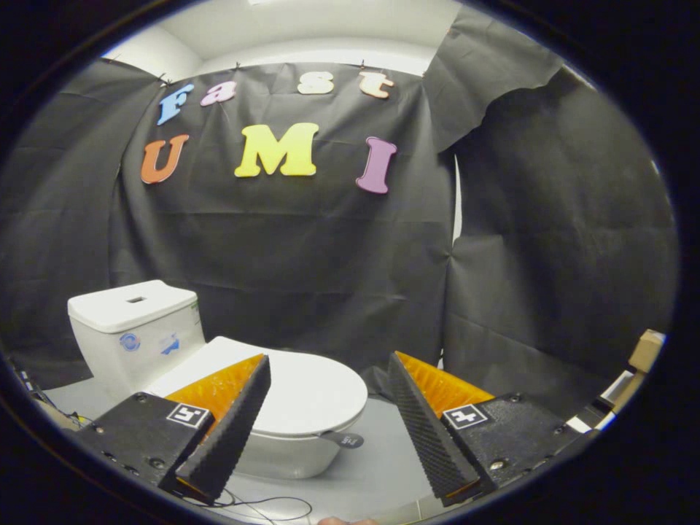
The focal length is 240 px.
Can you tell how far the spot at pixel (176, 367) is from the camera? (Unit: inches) 15.7
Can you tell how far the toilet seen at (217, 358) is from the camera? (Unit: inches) 19.6
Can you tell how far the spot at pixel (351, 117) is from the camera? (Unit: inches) 38.8
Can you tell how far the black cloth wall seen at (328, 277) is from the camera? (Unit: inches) 43.8
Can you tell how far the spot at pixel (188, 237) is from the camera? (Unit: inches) 39.2
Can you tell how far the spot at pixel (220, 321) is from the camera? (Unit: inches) 42.3
